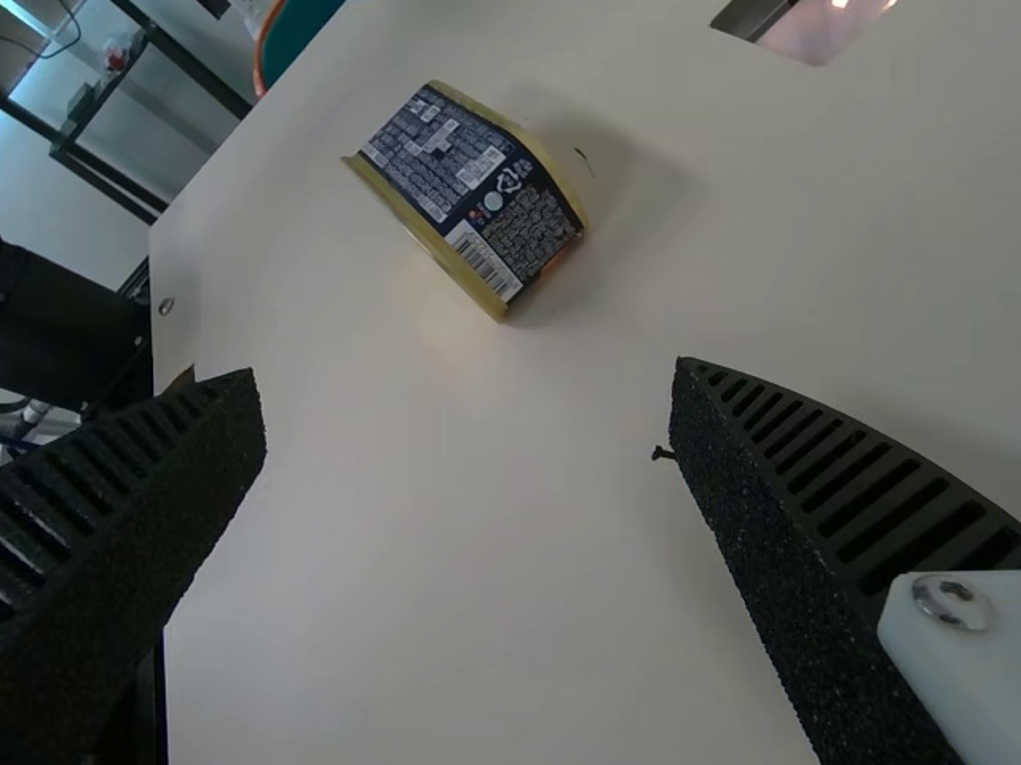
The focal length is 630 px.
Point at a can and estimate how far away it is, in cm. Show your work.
Position in the image: (471, 192)
Opposite edges: (419, 242), (530, 138)
Apparent size = sqrt((530 - 419)^2 + (242 - 138)^2) = 152 px
Actual size: about 5.0 cm
Depth = focal length * actual size / apparent size = 630 * 5.0 / 152 = 20.7 cm
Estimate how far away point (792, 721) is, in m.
0.137
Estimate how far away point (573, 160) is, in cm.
26.2
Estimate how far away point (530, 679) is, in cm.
17.8
